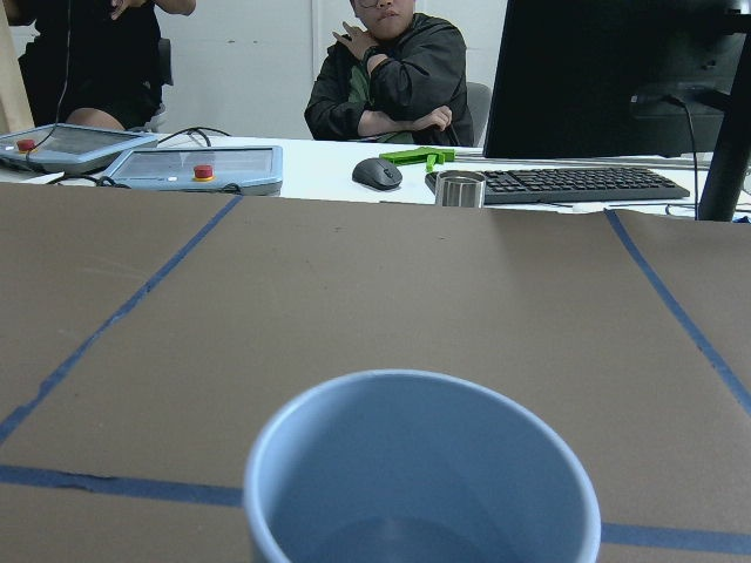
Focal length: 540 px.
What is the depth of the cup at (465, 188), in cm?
61.9
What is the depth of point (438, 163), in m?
1.09
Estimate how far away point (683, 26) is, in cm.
60.8
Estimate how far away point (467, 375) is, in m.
0.33
